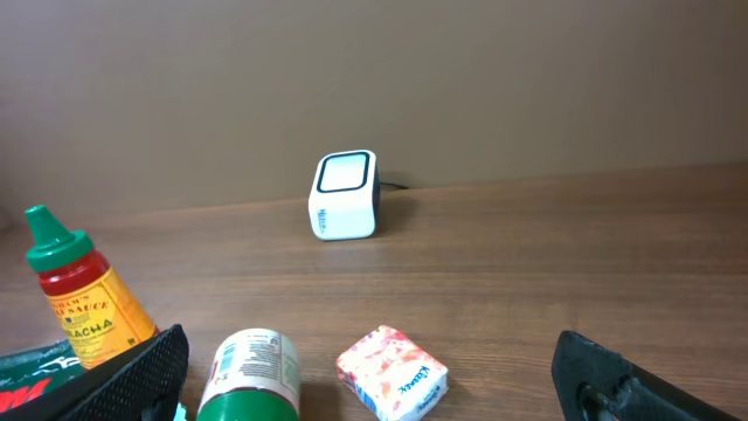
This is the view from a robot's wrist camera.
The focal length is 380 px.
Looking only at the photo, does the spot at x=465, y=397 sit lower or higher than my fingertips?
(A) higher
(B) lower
B
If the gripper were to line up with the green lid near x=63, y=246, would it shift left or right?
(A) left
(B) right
A
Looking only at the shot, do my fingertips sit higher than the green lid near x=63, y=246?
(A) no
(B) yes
A
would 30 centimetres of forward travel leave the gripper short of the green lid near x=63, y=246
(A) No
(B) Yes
A
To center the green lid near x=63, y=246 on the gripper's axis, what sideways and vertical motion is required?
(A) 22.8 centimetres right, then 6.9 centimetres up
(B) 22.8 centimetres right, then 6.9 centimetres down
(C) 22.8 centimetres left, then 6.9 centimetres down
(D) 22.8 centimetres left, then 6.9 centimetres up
C
